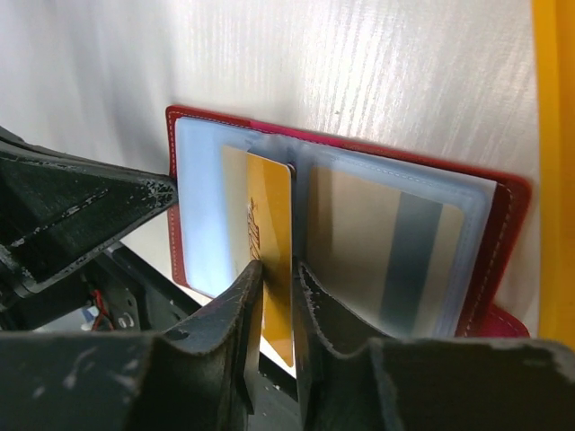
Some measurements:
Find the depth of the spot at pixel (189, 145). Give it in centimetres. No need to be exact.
17
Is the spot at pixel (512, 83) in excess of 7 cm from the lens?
yep
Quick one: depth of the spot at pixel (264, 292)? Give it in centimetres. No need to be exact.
15
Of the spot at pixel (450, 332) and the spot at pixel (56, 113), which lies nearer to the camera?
spot at pixel (450, 332)
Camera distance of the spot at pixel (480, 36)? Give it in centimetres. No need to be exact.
9
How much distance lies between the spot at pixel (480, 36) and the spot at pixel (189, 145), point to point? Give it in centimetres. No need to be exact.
13
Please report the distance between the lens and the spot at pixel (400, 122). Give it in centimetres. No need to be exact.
11
